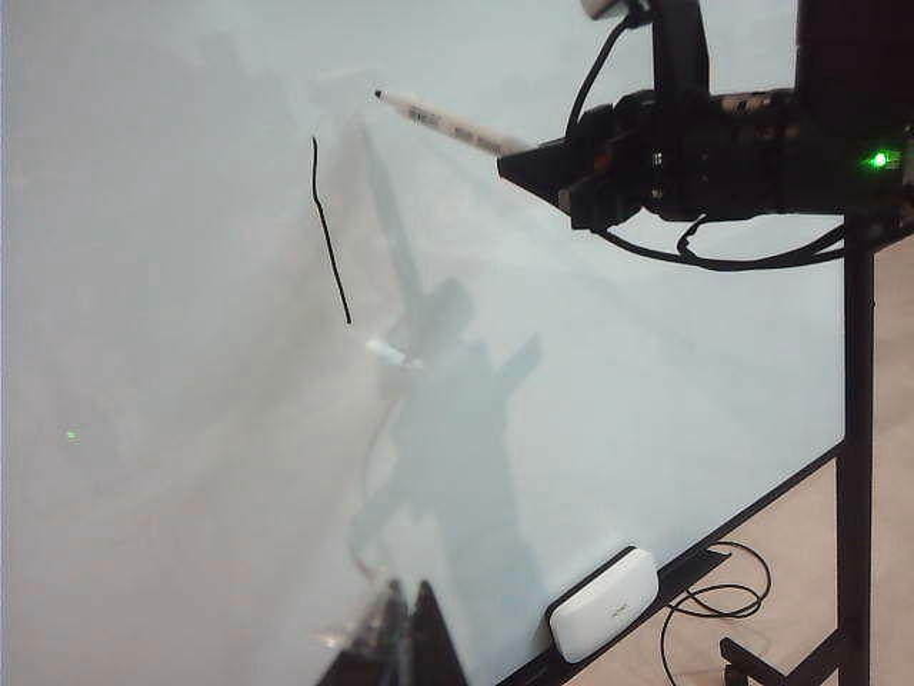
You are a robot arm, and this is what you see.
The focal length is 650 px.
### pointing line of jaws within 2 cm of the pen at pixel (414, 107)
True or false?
False

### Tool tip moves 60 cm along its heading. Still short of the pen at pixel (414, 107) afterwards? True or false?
False

